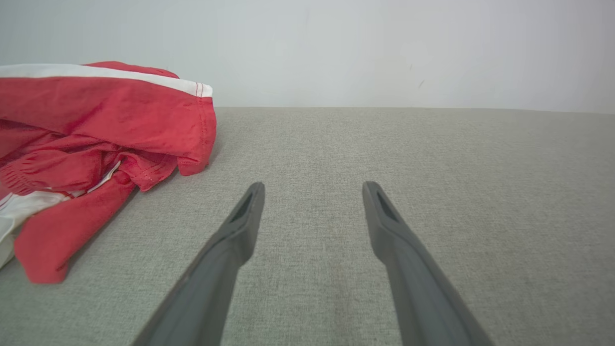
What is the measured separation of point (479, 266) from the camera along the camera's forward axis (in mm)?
175

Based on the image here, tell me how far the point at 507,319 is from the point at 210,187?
266mm

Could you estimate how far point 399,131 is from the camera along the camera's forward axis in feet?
1.10

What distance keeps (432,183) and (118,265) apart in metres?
0.29

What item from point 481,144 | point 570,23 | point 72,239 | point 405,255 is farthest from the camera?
point 570,23

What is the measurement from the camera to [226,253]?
0.07 meters

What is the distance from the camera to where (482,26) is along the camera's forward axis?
1.719ft

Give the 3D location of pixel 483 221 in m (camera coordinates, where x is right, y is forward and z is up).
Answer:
(0.153, 0.204, -0.042)

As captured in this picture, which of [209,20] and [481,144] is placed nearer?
[481,144]

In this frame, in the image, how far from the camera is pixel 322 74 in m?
0.59

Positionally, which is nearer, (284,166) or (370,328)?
(370,328)

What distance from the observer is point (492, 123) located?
36.1 centimetres

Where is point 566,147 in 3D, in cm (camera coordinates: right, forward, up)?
(33.6, 29.6, 3.4)

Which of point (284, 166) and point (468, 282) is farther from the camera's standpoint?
point (284, 166)

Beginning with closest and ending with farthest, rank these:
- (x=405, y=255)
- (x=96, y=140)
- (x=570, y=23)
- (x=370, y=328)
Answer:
(x=405, y=255), (x=370, y=328), (x=96, y=140), (x=570, y=23)

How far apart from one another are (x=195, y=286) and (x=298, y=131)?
0.30 meters

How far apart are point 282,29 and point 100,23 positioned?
0.41 meters

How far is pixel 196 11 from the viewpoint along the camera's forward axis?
52.9 centimetres

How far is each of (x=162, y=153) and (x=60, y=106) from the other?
0.09 meters

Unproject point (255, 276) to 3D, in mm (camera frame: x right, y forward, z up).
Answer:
(-38, 175, -76)

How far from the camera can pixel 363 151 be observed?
29.2 cm

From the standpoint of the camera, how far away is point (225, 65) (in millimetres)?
588

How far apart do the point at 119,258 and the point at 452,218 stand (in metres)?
0.28
